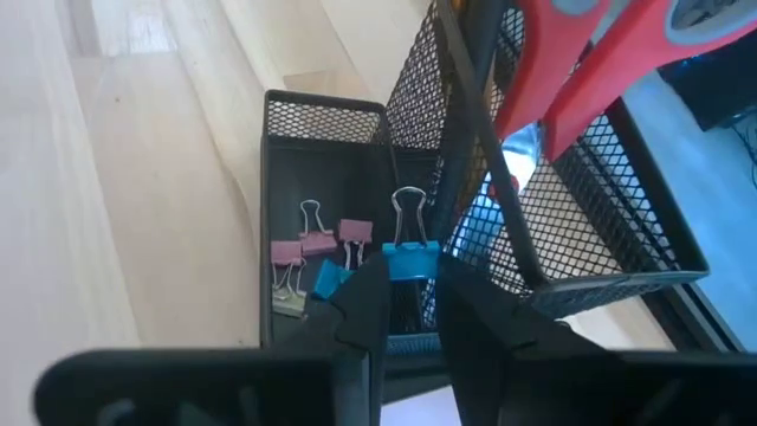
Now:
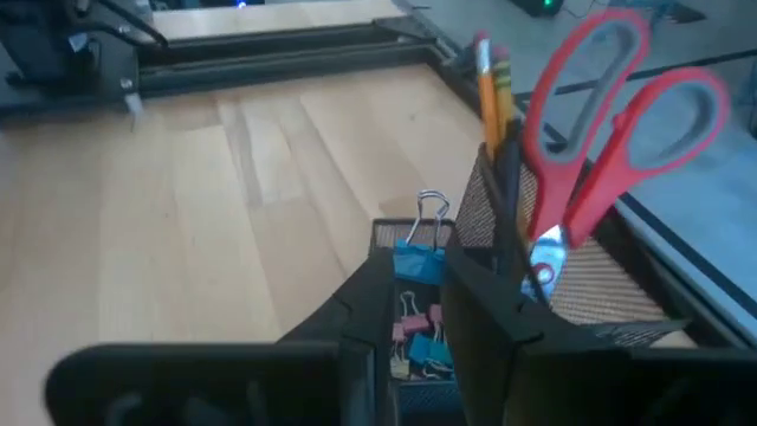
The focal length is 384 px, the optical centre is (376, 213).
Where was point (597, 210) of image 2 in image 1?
[602, 98]
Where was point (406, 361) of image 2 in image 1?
[302, 293]
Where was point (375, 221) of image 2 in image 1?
[270, 96]
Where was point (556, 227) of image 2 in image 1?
[535, 122]
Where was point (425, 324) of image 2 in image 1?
[331, 245]
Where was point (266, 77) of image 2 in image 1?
out of view
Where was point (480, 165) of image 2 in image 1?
[439, 16]
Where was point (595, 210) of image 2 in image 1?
[598, 97]
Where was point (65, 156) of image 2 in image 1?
out of view
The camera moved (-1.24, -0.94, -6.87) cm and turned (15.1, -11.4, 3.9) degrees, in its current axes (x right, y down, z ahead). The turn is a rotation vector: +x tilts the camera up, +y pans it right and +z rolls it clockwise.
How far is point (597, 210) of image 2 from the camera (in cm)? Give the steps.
Same point in image 1: (602, 98)
Lens distortion: small
Without the rotation = (602, 98) rotated by (-15.1, 11.4, -3.9) degrees = (698, 175)
Disparity in x = 698 - 597 = 101 px
Pixels from centre = 698 - 376 = 322 px
Depth = (focal length · move right - pixels from centre · move ahead) / disparity = (384 · (-1.24) - 322 · (-6.87)) / 101 = (-476.16 - (-2212.14)) / 101 = 1735.98 / 101 = 17.2 cm
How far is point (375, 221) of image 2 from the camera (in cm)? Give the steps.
Same point in image 1: (270, 96)
Lens distortion: small
Without the rotation = (270, 96) rotated by (-15.1, 11.4, -3.9) degrees = (348, 207)
Disparity in x = 348 - 375 = -27 px
Pixels from centre = 348 - 376 = -28 px
Depth = (focal length · move right - pixels from centre · move ahead) / disparity = (384 · (-1.24) - (-28) · (-6.87)) / (-27) = (-476.16 - 192.36) / (-27) = -668.52 / (-27) = 24.8 cm
